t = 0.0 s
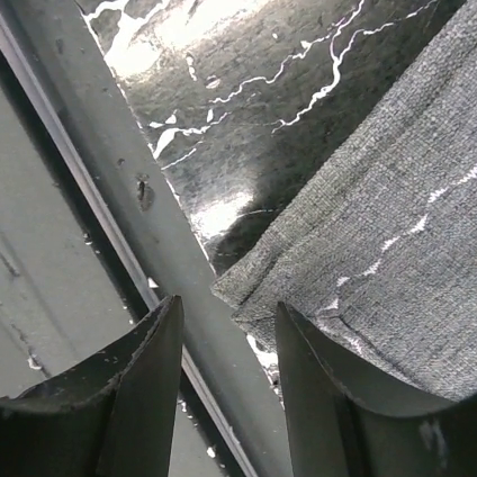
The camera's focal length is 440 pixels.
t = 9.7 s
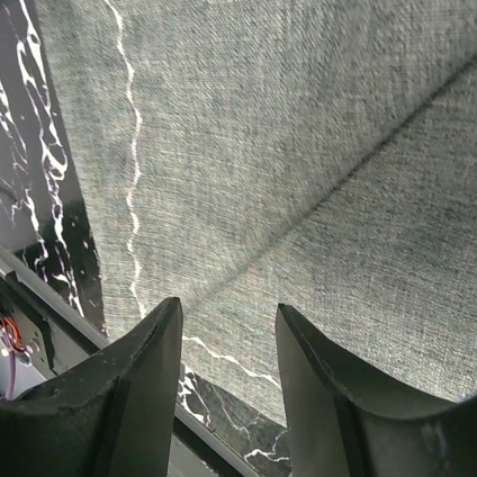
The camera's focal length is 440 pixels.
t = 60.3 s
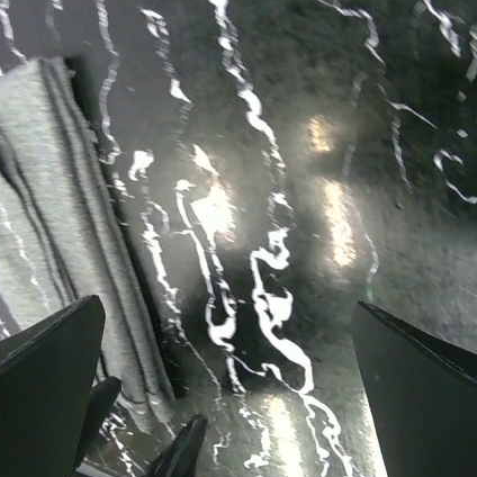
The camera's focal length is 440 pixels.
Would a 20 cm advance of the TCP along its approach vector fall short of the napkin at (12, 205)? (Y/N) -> N
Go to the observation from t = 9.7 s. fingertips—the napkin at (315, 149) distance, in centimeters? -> 6.1 cm
